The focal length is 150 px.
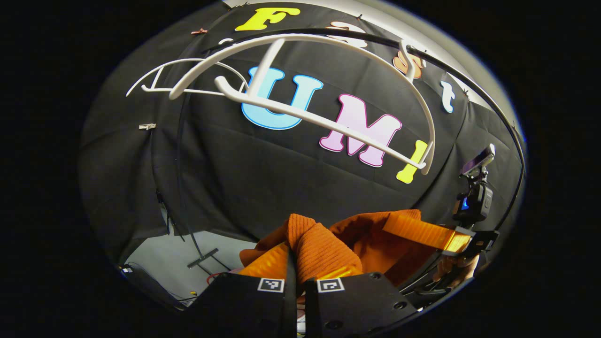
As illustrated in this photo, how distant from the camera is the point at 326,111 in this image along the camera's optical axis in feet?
1.904

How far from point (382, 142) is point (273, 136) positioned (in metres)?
0.517

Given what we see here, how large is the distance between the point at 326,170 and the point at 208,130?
609mm

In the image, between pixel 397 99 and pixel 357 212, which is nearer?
pixel 397 99

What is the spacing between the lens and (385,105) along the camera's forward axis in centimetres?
55.7

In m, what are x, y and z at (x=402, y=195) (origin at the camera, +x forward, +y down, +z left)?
(0.783, 0.170, -0.652)

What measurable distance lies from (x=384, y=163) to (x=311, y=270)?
0.751 metres

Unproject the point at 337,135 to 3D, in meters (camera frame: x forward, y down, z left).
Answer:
(0.621, -0.180, -0.165)

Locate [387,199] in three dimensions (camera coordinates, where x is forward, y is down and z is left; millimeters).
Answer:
(789, 192, -529)

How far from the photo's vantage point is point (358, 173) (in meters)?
0.701

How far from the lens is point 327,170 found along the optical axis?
2.280ft

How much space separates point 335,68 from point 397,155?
59.0cm

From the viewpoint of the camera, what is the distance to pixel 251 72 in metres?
0.479

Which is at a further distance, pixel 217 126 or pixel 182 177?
pixel 182 177

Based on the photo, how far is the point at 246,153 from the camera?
0.657 m

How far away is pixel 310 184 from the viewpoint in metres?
0.731

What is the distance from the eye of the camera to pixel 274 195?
2.522ft

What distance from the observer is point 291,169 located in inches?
27.33

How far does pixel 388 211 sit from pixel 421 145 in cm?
51.9

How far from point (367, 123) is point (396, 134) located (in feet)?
0.611

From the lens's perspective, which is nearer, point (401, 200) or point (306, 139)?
point (306, 139)
